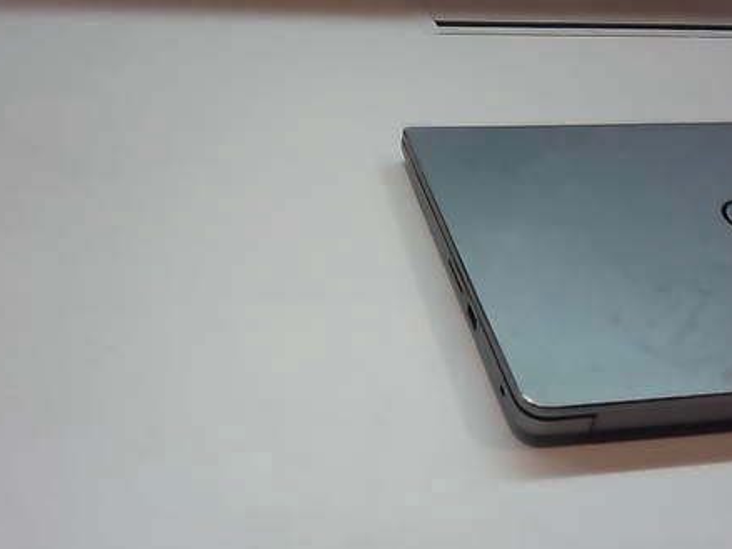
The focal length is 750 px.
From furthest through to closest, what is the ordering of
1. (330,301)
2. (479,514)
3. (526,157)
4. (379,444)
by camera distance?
(526,157) → (330,301) → (379,444) → (479,514)

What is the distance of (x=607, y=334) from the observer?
0.30 m

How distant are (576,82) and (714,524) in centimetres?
38.8

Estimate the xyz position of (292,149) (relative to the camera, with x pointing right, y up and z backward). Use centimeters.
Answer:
(-4.3, 7.4, -45.1)

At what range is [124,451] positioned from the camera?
10.37 inches

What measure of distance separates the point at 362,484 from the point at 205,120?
29.0 centimetres

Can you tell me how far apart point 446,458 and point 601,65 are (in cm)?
42.6

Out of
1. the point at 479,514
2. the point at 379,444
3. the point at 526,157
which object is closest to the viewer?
the point at 479,514

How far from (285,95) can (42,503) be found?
13.05 inches

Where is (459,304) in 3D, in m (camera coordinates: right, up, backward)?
(0.042, -0.014, -0.339)

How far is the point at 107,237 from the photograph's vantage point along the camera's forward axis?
0.37 meters

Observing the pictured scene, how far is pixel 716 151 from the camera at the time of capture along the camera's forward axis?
0.44 m

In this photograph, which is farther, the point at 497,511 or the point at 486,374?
the point at 486,374

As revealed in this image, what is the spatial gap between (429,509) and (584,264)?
5.58 inches

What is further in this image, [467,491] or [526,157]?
[526,157]

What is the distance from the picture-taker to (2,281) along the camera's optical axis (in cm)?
33.6

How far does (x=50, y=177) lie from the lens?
1.339ft

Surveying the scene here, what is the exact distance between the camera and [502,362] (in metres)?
0.28

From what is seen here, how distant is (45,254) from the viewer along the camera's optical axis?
0.35 m

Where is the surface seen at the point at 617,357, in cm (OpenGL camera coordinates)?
(9.6, -3.2, -28.5)

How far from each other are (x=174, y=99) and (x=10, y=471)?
299mm

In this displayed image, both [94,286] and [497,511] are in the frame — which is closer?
[497,511]

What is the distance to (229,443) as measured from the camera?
0.27m
